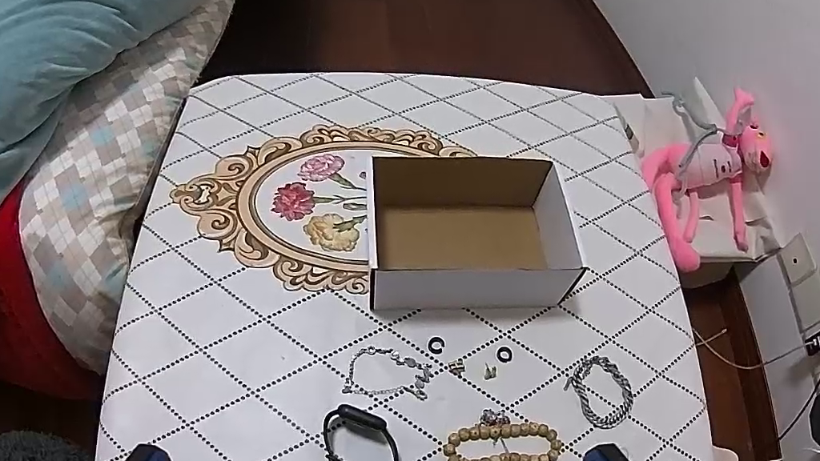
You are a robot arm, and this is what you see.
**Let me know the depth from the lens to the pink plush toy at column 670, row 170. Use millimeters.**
848mm.

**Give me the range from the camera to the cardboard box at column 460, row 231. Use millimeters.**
465mm.

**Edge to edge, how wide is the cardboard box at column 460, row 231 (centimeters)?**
19.1cm.

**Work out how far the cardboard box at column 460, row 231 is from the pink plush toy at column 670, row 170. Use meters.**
0.679m.

